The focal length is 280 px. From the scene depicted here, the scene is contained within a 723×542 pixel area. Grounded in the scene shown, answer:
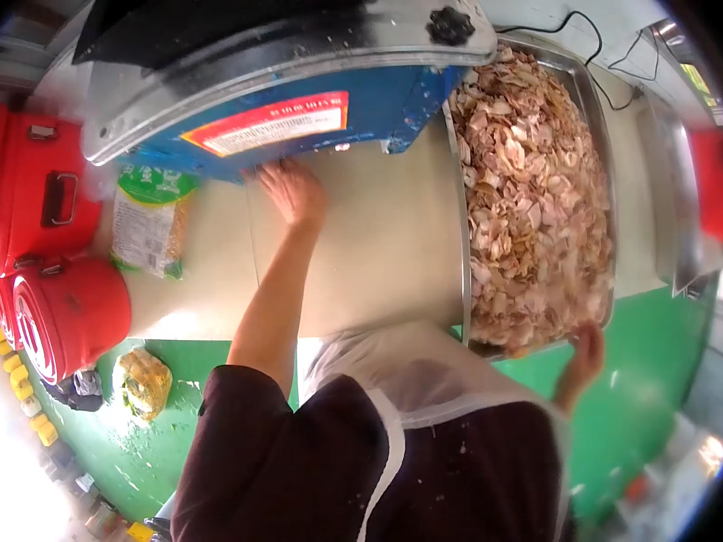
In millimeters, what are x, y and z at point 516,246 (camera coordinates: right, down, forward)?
(253, -42, 401)

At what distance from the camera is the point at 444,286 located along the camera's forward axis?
17.86 inches

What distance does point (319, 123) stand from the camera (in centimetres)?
20.3

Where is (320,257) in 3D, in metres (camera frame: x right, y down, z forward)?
(-0.067, -0.023, 0.454)

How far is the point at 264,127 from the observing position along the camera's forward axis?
7.35 inches

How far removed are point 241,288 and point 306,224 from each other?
19.2 centimetres

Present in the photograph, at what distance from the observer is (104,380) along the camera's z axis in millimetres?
1431

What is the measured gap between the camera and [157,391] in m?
1.20

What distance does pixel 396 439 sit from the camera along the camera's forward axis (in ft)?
0.44

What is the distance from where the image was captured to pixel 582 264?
16.52 inches

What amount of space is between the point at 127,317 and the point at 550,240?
0.86 m

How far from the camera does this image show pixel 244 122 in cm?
16.4

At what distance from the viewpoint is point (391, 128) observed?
0.26 meters

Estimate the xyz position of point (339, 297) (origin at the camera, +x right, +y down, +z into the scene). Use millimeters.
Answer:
(-37, 45, 463)
